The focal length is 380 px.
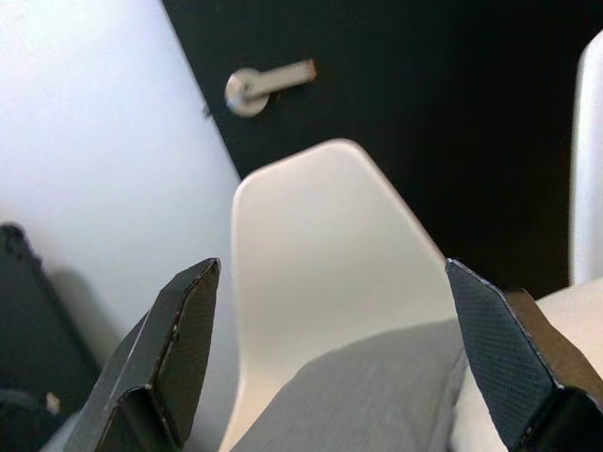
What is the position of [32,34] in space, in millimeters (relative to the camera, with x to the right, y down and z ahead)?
(-468, -325, 662)

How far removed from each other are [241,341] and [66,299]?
422mm

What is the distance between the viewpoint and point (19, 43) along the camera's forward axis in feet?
2.177

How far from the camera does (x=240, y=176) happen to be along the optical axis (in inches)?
26.33

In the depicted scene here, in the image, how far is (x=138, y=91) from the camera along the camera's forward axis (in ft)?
2.284

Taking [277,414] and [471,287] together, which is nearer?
[471,287]

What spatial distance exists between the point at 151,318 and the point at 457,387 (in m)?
0.375

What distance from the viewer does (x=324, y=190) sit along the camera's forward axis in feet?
1.921

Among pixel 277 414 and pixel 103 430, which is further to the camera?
pixel 277 414

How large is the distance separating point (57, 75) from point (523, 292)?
815 mm

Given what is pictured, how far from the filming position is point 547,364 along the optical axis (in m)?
0.068

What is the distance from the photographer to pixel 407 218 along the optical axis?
0.553 metres

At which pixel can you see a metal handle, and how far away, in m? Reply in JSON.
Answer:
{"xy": [265, 84], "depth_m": 0.610}

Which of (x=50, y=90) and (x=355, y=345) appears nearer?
(x=355, y=345)

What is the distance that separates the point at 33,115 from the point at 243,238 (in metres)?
0.450

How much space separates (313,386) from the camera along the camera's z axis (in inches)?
16.65

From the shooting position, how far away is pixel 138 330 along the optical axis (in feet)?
0.250

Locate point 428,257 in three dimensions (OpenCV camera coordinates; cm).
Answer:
(17.7, 5.0, 53.7)
